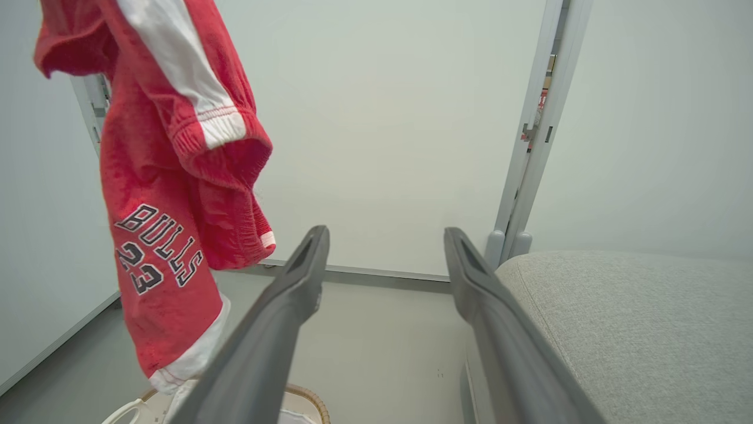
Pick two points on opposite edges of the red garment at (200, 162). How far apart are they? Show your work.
Actual size ≈ 10.8 cm
Edges: (103, 197), (269, 139)
Size in pixels = √((269 − 103)² + (197 − 139)²) = 176 px
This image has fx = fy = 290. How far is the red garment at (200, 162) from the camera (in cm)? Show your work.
Distance from the camera = focal length × actual size / size in pixels = 290 × 10.8 / 176 = 17.8 cm
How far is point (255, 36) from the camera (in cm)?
60.1
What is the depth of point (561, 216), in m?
0.703
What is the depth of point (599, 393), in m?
0.260
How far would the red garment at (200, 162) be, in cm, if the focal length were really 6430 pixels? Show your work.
Distance from the camera = focal length × actual size / size in pixels = 6430 × 10.8 / 176 = 394.6 cm
